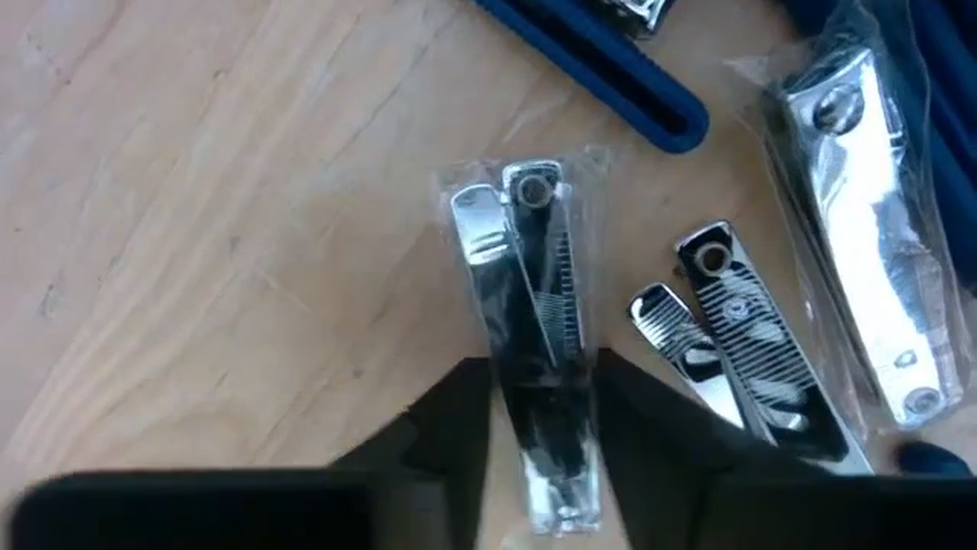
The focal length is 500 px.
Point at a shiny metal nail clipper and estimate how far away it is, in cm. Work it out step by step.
Location: (791, 417)
Edges: (736, 380), (798, 344)
Span in the image = √((798 - 736)² + (380 - 344)²) = 72 px
True span ≈ 1.3 cm
Distance from the camera = focal length · true span / span in the image = 500 · 1.3 / 72 = 9.0 cm
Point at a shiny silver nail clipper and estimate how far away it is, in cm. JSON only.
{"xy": [510, 220], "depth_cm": 8.5}
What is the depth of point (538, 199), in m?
0.083
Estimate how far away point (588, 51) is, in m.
0.072
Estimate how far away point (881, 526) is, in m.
0.036
